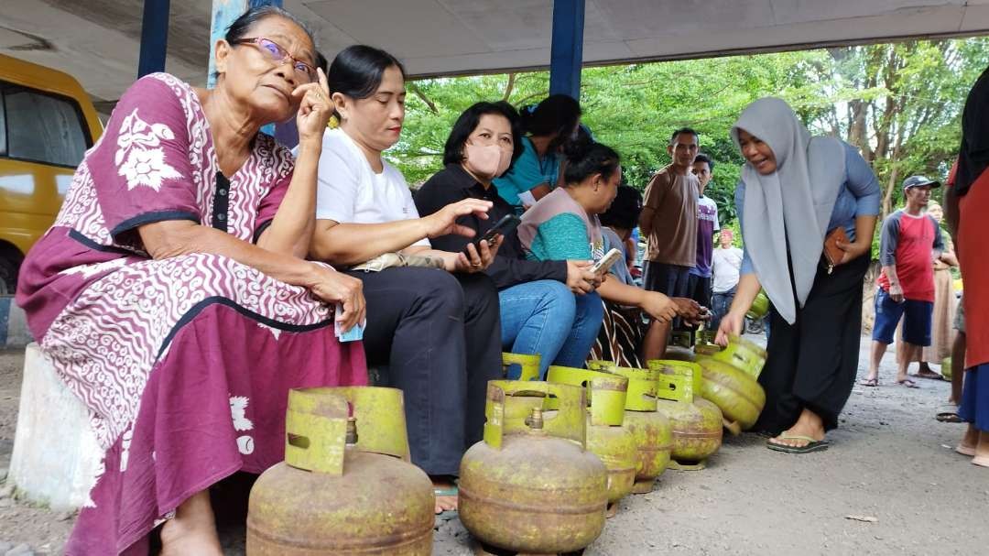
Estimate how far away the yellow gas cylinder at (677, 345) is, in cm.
453.9
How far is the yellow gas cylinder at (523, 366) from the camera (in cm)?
273.0
